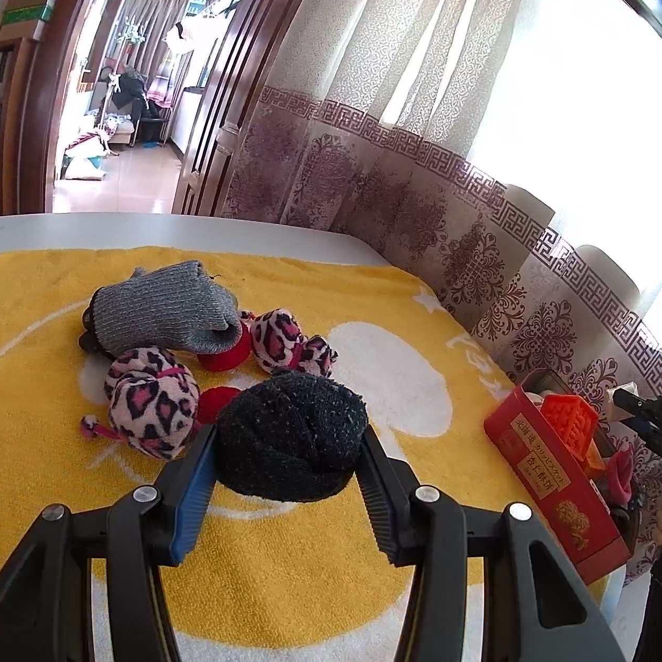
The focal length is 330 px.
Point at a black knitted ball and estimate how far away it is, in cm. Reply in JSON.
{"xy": [288, 437], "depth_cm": 9.9}
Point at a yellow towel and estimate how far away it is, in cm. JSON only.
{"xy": [10, 311], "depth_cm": 20.2}
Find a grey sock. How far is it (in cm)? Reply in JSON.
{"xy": [174, 308], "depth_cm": 17.8}
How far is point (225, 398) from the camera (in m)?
0.179
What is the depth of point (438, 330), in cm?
42.0
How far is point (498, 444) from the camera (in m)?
0.268
